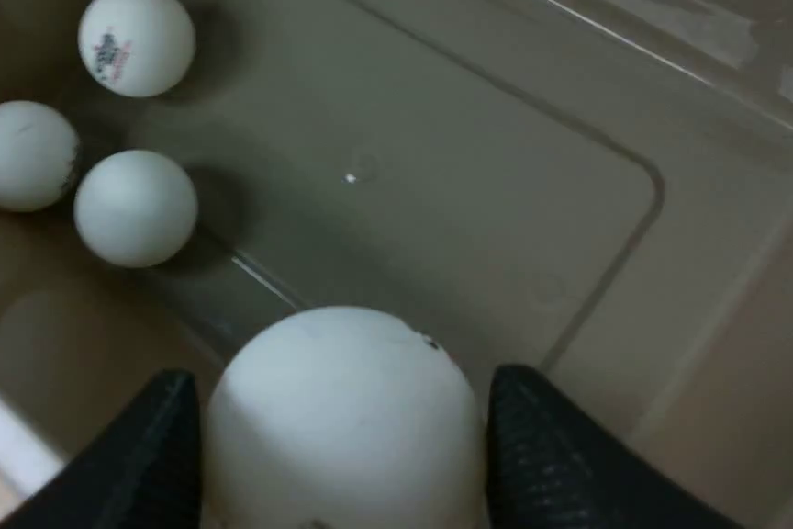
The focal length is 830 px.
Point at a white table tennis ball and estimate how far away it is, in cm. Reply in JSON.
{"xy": [344, 431], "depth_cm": 9.6}
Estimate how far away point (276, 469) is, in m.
0.096
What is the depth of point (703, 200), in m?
0.243
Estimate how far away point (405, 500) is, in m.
0.095
